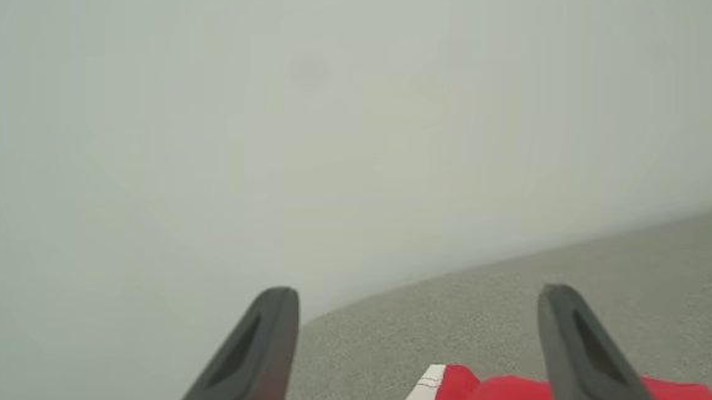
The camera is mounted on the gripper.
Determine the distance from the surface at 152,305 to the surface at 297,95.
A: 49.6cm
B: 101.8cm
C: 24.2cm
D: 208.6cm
C
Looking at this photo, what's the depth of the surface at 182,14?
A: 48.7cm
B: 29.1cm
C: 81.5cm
A
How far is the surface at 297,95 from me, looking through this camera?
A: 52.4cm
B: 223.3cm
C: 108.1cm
A
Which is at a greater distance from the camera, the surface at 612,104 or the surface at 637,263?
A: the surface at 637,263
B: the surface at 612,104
B
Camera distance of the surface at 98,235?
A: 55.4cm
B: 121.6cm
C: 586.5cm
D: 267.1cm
A
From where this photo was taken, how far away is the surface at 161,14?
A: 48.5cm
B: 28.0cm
A
